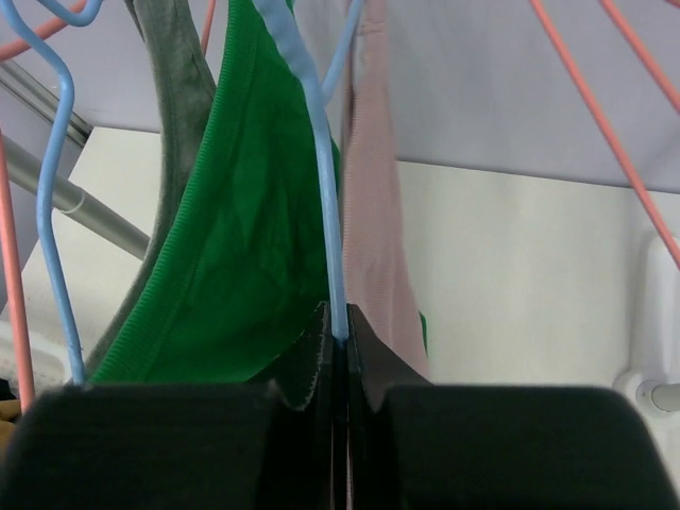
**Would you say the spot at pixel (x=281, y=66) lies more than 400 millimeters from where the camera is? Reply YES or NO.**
NO

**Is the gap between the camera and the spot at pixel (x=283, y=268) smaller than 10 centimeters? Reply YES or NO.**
NO

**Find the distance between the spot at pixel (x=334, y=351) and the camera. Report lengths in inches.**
roughly 4.0 inches

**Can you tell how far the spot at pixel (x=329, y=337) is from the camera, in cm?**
roughly 10.9 centimeters

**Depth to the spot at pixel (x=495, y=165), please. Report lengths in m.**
roughly 0.542 meters

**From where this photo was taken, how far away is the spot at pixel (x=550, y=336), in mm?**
roughly 469 millimeters

